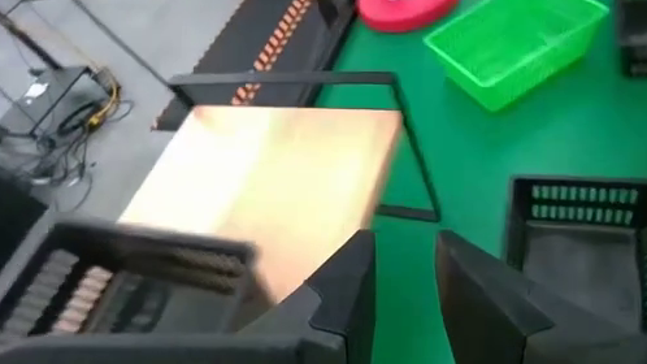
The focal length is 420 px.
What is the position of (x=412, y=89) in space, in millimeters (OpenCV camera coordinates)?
(112, -116, 519)

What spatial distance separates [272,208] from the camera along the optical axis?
0.291 meters

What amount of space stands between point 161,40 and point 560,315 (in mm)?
3136

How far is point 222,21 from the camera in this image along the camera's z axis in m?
2.681

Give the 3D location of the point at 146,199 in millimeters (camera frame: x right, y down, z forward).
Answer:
(-140, 14, 348)

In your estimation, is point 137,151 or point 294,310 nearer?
point 294,310

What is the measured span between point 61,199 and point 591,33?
7.969 feet

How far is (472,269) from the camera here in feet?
0.256

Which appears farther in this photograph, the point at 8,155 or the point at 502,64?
the point at 8,155

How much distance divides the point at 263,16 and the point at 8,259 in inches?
70.86

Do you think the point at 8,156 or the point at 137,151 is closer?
the point at 137,151

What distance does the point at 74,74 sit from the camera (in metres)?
2.724

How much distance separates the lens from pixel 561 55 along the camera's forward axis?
1.389 feet

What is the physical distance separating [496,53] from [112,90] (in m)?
2.648

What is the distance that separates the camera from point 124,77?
8.985 ft

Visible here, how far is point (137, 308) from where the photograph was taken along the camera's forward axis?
27.8 cm

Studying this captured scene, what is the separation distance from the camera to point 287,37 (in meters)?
2.279

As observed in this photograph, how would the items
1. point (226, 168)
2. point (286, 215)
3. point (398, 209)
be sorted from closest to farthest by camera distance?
point (286, 215), point (226, 168), point (398, 209)

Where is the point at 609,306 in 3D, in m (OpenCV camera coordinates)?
(0.221, 0.096, 0.303)

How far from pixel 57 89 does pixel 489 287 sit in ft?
10.336

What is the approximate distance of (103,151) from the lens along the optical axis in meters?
2.348

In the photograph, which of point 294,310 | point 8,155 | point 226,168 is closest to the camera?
point 294,310

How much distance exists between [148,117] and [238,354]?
253.4 centimetres
